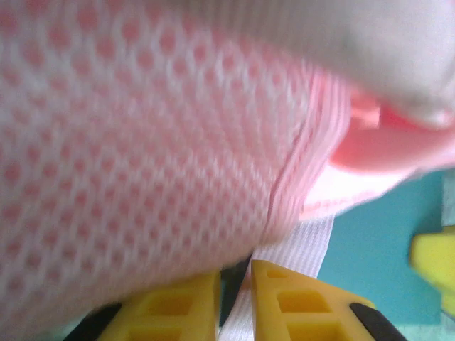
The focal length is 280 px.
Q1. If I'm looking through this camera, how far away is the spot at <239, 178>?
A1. 2.4 inches

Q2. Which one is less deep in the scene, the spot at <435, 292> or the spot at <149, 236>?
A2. the spot at <149, 236>

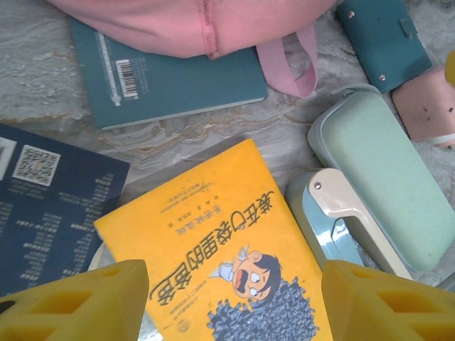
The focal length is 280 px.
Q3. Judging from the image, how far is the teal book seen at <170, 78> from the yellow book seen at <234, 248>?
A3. 5.9 inches

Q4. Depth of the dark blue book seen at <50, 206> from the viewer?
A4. 8.0 inches

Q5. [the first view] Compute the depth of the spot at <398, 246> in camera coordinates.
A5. 5.4 inches

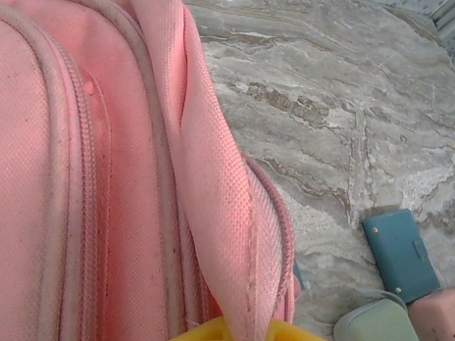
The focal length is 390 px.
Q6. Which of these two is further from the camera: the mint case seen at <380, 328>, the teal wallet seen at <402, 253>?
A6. the teal wallet

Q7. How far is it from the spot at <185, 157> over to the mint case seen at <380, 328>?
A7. 13.5 inches

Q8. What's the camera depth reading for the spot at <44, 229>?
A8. 4.4 inches

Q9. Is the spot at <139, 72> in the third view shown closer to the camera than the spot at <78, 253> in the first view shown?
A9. no

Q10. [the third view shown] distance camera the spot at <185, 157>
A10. 3.7 inches

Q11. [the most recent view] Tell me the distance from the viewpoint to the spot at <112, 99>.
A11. 5.0 inches

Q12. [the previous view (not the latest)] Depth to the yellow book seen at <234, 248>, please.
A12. 9.1 inches

